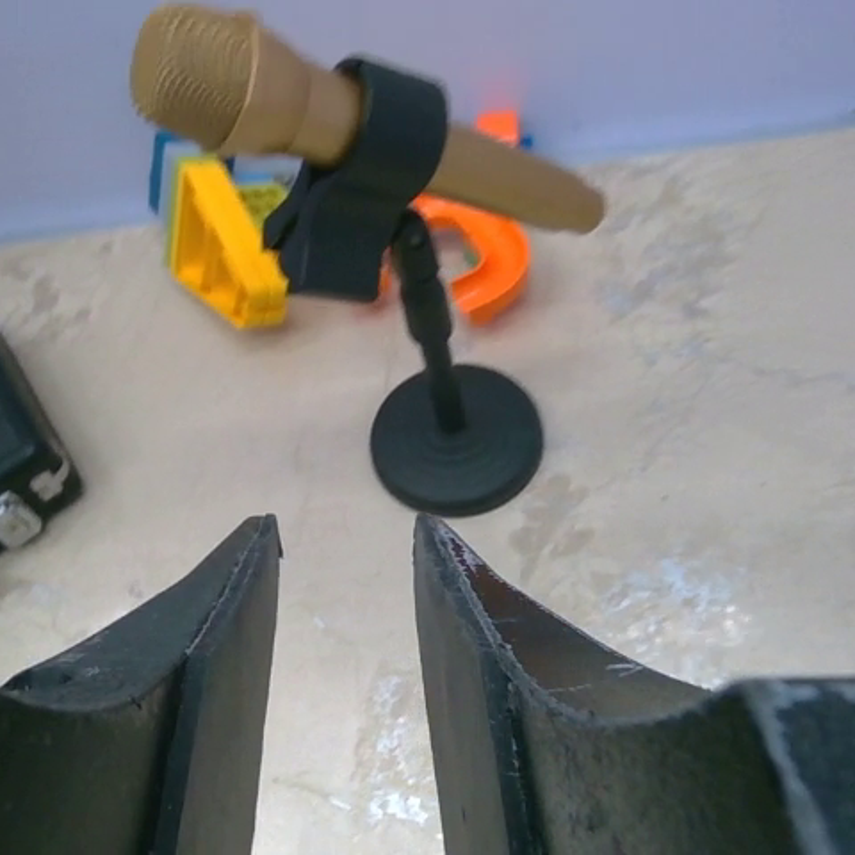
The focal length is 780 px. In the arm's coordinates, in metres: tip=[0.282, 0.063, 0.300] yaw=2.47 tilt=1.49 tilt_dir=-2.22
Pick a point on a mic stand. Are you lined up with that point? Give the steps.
Mic stand: pixel (458, 435)
Spot straight below the gripper: below the picture
Gap right in the picture ≈ 0.009 m
Gap up in the picture ≈ 0.230 m
Picture right, in the arm's axes = (cos(yaw), sin(yaw)) = (cos(2.47), sin(2.47)) = (-0.783, 0.622)
Picture up, in the arm's axes = (-sin(yaw), cos(yaw)) = (-0.622, -0.783)
Move = gap right × picture right + gap up × picture up = 0.009 × (-0.783, 0.622) + 0.230 × (-0.622, -0.783) = (-0.150, -0.174) m
Goal = tip + move = (0.282, 0.063) + (-0.150, -0.174) = (0.132, -0.111) m
Distance to move = √((-0.150)² + (-0.174)²) = 0.230 m
Lined up (within 0.02 m)? 0.230 ≥ 0.02, so no
